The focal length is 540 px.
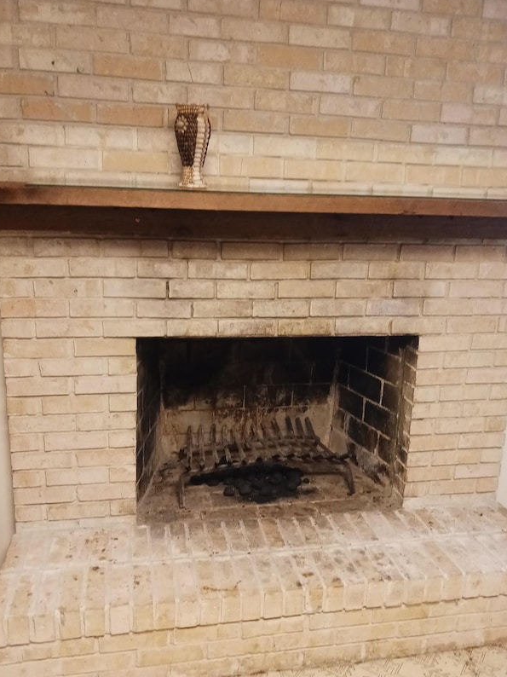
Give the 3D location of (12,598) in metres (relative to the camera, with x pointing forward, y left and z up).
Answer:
(1.55, 0.70, -0.76)

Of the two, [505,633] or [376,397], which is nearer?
[505,633]

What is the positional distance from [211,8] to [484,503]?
200cm

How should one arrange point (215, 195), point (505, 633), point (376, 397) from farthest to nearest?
point (376, 397) → point (505, 633) → point (215, 195)

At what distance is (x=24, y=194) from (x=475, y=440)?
1779mm

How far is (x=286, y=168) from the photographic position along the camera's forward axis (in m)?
1.75

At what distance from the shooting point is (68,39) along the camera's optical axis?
61.8 inches

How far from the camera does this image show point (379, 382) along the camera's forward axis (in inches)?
87.0

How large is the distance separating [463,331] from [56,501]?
1.57 m

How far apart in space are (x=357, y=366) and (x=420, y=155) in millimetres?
917

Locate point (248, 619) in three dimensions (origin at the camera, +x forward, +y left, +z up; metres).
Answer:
(1.62, 0.02, -0.86)

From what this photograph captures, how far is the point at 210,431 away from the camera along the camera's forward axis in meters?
2.37

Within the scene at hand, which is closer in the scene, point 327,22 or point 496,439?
point 327,22

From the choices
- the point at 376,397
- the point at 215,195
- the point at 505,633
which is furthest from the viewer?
the point at 376,397

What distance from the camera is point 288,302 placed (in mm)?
1824

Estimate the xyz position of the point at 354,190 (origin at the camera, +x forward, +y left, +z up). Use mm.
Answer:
(1807, -337, 495)

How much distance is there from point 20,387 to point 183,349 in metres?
0.72

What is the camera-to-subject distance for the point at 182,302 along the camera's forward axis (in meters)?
1.76

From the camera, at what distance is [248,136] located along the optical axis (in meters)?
1.72

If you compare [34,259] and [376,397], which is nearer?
[34,259]

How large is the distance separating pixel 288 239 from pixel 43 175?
78 cm

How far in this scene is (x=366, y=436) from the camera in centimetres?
231

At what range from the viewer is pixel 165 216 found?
1680 mm
